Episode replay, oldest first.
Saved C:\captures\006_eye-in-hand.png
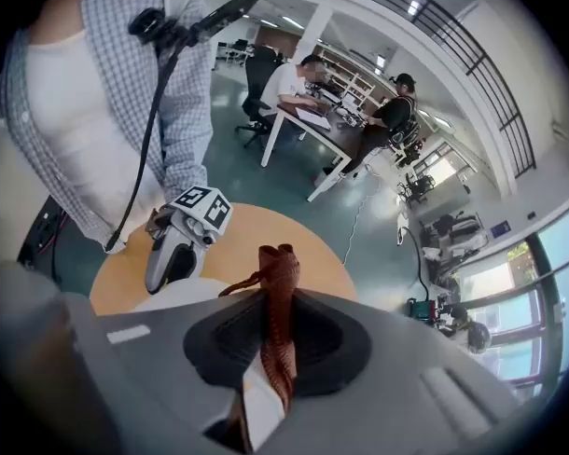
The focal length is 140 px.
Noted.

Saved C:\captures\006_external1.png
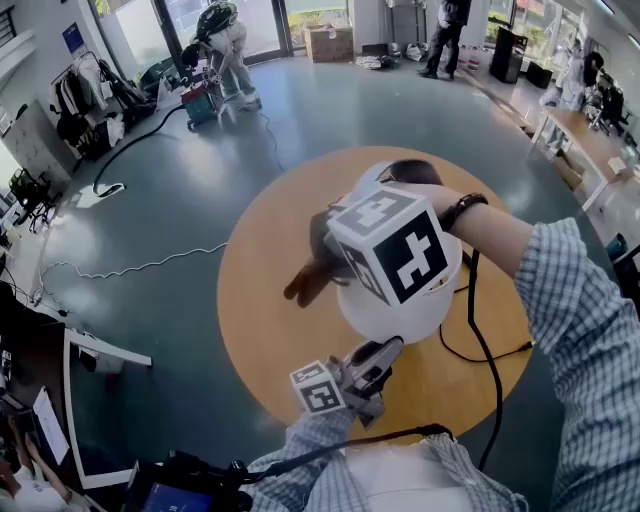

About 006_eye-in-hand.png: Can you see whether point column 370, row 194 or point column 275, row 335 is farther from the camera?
point column 370, row 194
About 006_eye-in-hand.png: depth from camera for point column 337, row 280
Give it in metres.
about 0.54 meters
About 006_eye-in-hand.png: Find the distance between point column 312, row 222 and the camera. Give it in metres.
about 1.60 meters
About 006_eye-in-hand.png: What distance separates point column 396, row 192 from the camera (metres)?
about 3.01 meters
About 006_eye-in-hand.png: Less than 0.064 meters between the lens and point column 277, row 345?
nope
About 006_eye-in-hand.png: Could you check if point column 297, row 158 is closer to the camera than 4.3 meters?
yep
